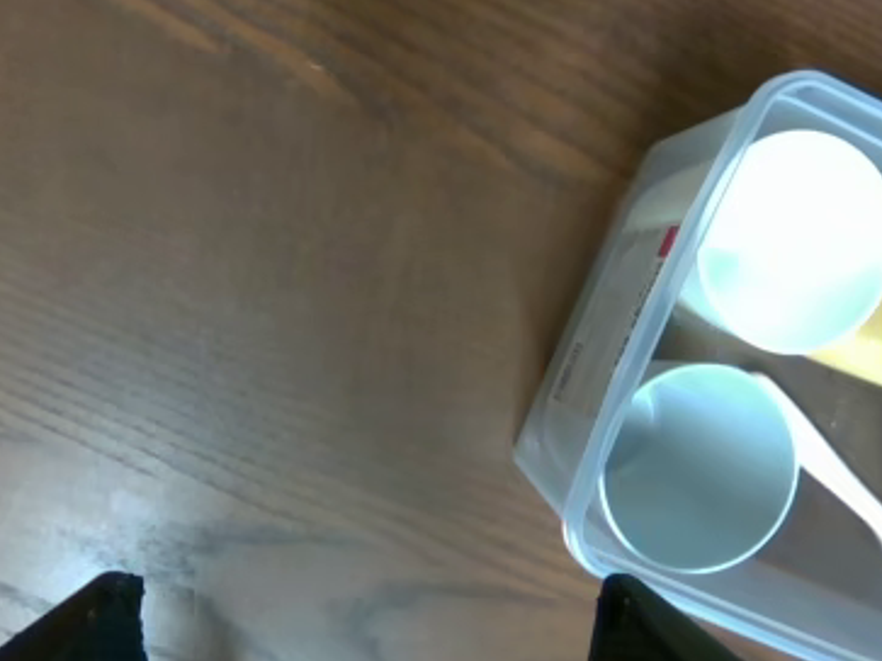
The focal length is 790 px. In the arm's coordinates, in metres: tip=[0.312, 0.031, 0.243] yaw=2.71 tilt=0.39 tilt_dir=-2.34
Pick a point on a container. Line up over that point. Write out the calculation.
Container: at (817, 599)
Going straight down, the gripper lands at: (272, 361)
Error right in the picture ~ 0.270 m
Error up in the picture ~ -0.119 m
Picture right, in the arm's axes = (cos(yaw), sin(yaw)) = (cos(2.71), sin(2.71)) = (-0.908, 0.418)
Picture up, in the arm's axes = (-sin(yaw), cos(yaw)) = (-0.418, -0.908)
Move = error right * picture right + error up * picture up = 0.270 * (-0.908, 0.418) + (-0.119) * (-0.418, -0.908) = (-0.195, 0.221) m
Target = tip + move = (0.312, 0.031) + (-0.195, 0.221) = (0.117, 0.252) m
Length of the move = sqrt((-0.195)**2 + 0.221**2) = 0.295 m
Lined up before the move (within 0.02 m)? 0.295 >= 0.02, so no
